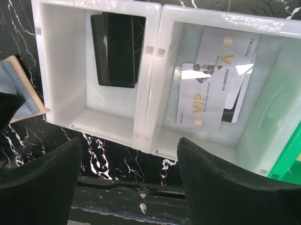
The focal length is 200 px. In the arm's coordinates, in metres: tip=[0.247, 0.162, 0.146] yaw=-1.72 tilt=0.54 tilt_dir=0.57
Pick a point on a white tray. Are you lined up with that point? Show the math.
White tray: at (146, 84)
Going straight down, the gripper lands at: (149, 111)
Offset right in the image ≈ -0.004 m
Offset up in the image ≈ 0.026 m
Image right, in the arm's axes = (cos(yaw), sin(yaw)) = (cos(-1.72), sin(-1.72)) = (-0.149, -0.989)
Image up, in the arm's axes = (-sin(yaw), cos(yaw)) = (0.989, -0.149)
Move = offset right * image right + offset up * image up = -0.004 * (-0.149, -0.989) + 0.026 * (0.989, -0.149) = (0.026, 0.000) m
New position = tip + move = (0.247, 0.162) + (0.026, 0.000) = (0.273, 0.162) m
Distance to move = sqrt(0.026^2 + 0.000^2) = 0.026 m
Lined up (within 0.02 m)? 0.026 >= 0.02, so no
